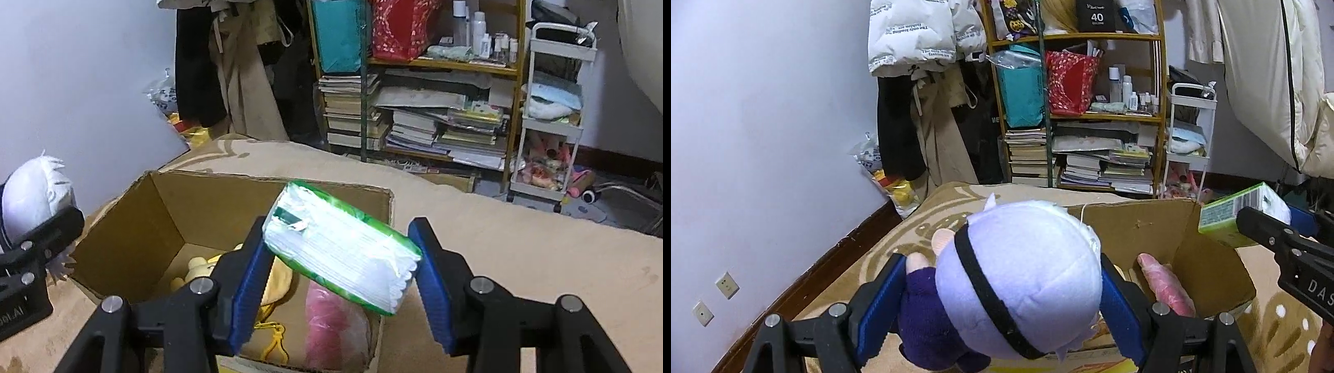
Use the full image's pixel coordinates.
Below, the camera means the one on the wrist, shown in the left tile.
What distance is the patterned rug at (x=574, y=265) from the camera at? 0.258 m
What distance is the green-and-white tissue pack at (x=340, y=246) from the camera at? 0.096 m
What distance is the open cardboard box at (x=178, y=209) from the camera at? 0.300 m
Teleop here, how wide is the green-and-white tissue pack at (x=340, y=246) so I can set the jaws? 0.027 m
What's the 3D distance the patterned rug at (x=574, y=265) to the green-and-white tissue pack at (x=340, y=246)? 0.316 m
